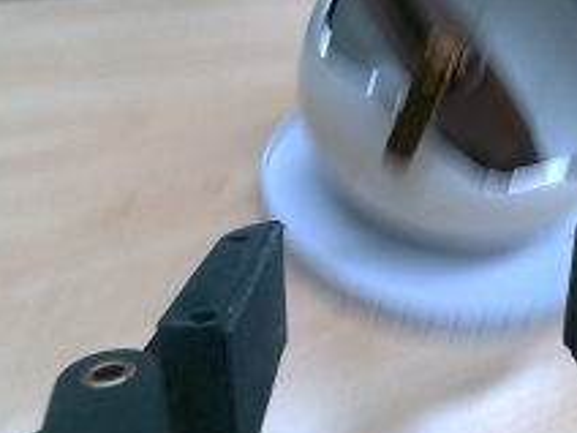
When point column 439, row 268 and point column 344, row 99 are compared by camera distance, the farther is point column 439, row 268.
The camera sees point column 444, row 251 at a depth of 24.2 cm.
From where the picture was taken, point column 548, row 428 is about 19.7 cm away.
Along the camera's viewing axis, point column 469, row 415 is 20.1 cm out.
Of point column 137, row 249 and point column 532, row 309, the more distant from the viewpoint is point column 137, row 249.
